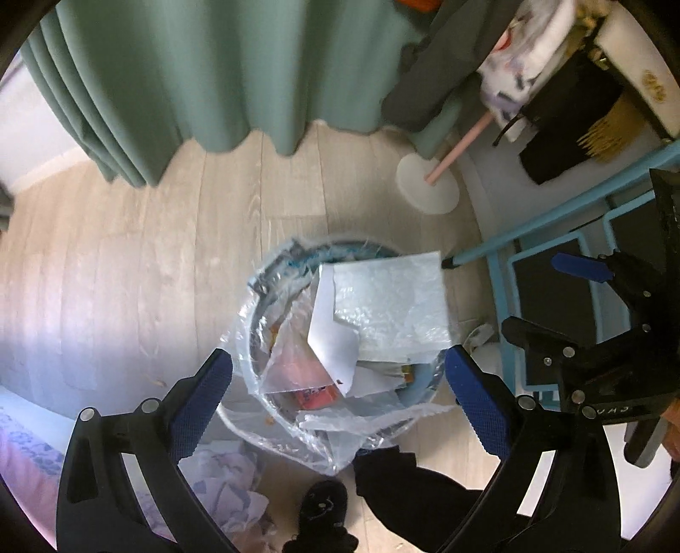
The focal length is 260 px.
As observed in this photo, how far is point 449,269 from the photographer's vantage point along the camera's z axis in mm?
667

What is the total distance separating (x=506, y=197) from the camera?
593 millimetres

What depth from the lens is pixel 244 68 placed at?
0.403 m

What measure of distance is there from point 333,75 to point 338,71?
0.018 meters

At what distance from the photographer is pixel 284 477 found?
47.5cm

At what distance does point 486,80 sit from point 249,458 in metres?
0.870

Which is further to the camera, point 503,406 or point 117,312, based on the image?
point 117,312

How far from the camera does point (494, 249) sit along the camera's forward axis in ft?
1.693

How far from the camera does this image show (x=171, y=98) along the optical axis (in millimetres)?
399

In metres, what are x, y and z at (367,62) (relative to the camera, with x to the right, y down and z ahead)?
(0.063, -0.476, 0.430)

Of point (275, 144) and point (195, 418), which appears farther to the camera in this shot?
point (275, 144)

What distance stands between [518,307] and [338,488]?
56.4cm

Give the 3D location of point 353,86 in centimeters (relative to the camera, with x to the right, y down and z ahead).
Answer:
(3.5, -46.4, 51.1)

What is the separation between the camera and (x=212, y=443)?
451 millimetres

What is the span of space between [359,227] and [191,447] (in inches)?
23.89

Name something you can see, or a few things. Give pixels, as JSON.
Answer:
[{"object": "plastic sheet", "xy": [391, 306]}]

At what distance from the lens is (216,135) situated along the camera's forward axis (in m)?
0.542

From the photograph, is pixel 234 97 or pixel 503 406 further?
pixel 234 97
